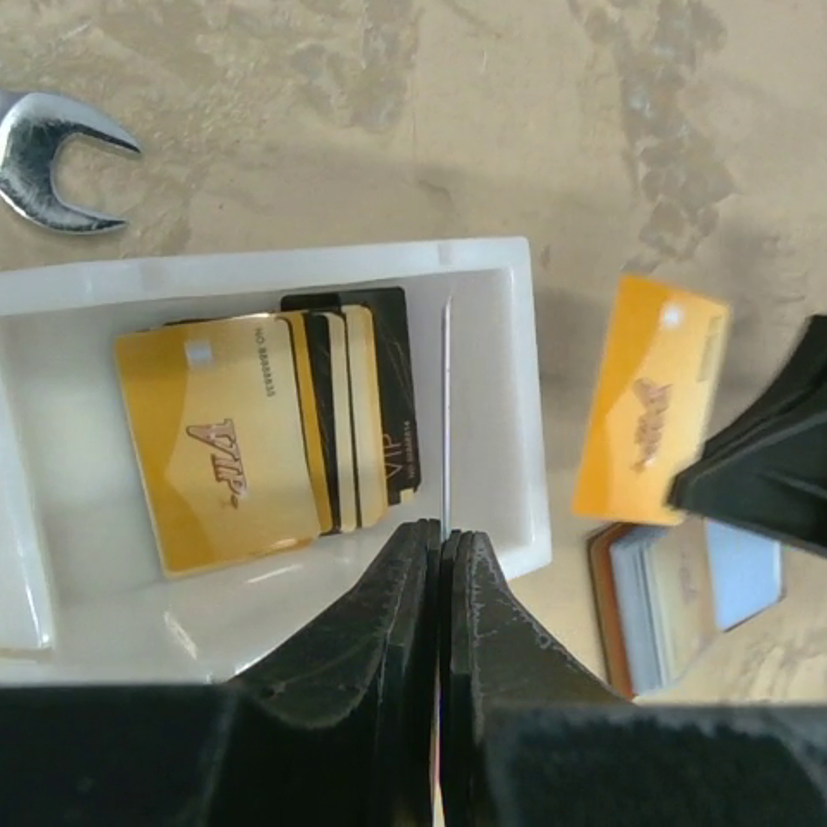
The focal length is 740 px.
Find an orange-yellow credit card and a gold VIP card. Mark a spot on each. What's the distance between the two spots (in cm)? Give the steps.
Orange-yellow credit card: at (669, 323), depth ≈ 26.7 cm
Gold VIP card: at (212, 379), depth ≈ 25.9 cm
Gap in the image plane ≈ 16.3 cm
Depth gap = 26.7 − 25.9 = 0.8 cm
Distance = √(gap in the image plane² + depth gap²) = √(16.3² + 0.8²) = 16.3 cm
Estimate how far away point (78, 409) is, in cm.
24.6
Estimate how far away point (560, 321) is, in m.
0.38
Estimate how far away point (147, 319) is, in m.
0.26
